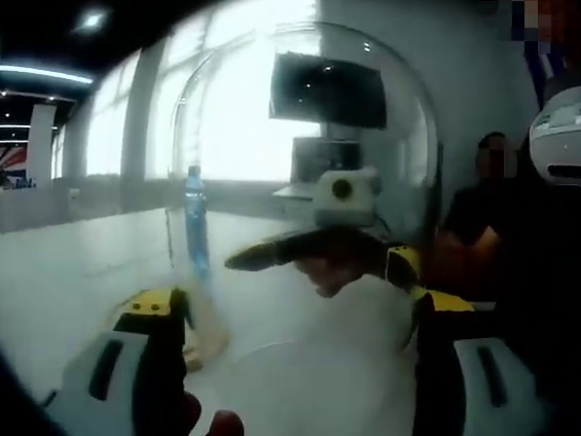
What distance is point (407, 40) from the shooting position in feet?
2.937

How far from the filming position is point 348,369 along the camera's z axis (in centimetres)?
19.0

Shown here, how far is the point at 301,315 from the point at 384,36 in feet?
5.197

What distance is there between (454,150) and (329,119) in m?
0.753

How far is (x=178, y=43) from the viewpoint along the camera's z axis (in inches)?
58.96

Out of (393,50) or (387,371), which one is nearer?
(387,371)

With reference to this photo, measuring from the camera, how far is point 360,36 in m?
1.008

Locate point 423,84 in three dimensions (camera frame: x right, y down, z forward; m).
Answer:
(0.782, -0.778, 0.932)

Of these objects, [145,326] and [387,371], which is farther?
[387,371]

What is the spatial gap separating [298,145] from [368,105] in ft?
1.379

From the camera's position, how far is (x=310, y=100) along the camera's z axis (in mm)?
884

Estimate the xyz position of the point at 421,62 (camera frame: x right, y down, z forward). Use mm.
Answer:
(799, -948, 900)

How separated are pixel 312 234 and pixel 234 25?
2.025 m

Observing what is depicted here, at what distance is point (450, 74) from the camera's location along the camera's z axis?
2.746 ft

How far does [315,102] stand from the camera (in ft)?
2.923

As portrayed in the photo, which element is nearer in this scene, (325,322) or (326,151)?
(325,322)

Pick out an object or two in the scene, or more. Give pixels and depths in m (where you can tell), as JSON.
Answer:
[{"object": "white table", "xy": [71, 268]}, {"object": "chest", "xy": [578, 136]}, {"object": "blue Mizone bottle", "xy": [195, 217], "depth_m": 0.399}, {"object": "clear glass dome cover", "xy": [306, 116]}, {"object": "dark screen", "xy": [326, 91], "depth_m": 0.886}]

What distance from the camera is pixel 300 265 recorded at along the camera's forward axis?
0.248 meters
